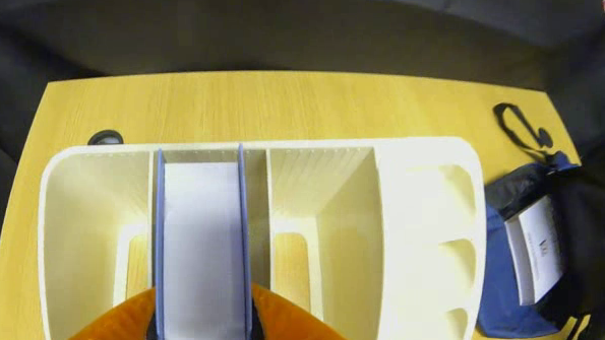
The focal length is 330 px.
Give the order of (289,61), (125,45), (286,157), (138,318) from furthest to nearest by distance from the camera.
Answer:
(289,61) → (125,45) → (286,157) → (138,318)

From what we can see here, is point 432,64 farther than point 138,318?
Yes

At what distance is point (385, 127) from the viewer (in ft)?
1.657

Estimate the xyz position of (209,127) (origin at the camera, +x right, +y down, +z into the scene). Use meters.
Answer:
(-0.128, -0.068, 0.438)

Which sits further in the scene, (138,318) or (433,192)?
(433,192)

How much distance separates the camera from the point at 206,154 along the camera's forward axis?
0.218m

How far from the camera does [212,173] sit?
0.481 ft

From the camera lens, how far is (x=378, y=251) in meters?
0.233

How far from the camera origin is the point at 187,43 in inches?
16.32

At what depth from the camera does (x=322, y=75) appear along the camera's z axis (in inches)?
21.06

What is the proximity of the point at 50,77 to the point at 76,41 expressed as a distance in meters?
0.135

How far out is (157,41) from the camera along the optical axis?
0.395 metres

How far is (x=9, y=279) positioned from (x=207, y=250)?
383 mm

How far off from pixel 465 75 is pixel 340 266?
21.14 inches

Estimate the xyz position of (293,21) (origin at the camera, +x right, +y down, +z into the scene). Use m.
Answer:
(-0.001, -0.233, 0.414)

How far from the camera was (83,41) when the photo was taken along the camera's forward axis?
1.162 ft

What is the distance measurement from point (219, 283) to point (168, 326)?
29 millimetres

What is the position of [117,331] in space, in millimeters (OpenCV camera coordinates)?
(-62, 69, 91)

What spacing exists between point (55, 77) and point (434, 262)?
61.8 cm

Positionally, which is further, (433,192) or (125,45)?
(125,45)

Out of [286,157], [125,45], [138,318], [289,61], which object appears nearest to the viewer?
[138,318]

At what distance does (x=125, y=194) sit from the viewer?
0.855 feet

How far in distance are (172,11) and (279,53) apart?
18.0cm
